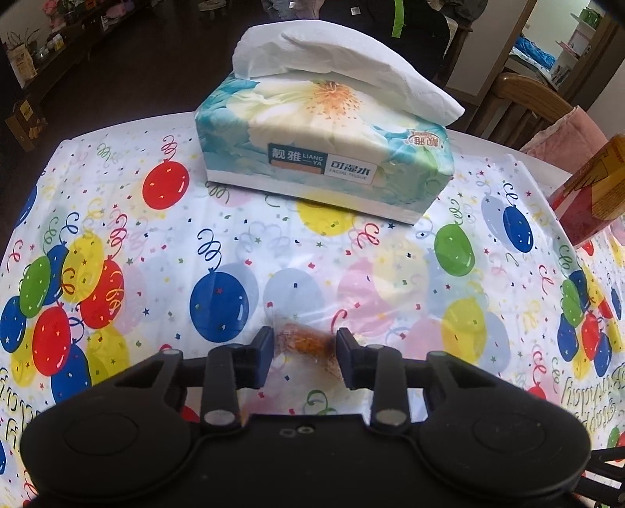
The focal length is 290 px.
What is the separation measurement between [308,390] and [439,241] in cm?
14.7

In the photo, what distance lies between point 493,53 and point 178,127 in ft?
6.840

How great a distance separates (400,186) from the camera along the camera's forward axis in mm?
170

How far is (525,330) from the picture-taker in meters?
0.189

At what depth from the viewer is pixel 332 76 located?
15.2cm

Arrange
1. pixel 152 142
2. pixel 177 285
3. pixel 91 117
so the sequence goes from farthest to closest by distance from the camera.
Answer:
pixel 91 117
pixel 152 142
pixel 177 285

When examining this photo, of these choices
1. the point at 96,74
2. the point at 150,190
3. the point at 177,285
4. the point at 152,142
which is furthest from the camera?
the point at 96,74

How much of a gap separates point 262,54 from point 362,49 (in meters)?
0.061

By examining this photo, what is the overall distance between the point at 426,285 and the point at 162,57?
87.69 inches

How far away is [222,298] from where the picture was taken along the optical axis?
17.7cm

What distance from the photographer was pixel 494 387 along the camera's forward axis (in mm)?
64

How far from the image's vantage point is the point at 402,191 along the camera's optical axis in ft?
0.572

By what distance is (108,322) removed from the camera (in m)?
0.160

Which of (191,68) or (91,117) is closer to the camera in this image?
(91,117)

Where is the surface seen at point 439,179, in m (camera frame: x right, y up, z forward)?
(0.079, 0.051, 0.156)

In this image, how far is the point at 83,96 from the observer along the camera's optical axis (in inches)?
49.75

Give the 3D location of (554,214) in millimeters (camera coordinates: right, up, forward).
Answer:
(261, 54, 219)

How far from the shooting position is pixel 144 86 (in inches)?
51.25

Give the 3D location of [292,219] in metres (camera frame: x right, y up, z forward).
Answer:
(-0.010, 0.032, 0.204)

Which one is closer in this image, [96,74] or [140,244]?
[140,244]

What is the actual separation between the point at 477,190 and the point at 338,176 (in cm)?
16.0

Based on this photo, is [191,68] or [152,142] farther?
[191,68]

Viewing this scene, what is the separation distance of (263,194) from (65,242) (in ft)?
0.563
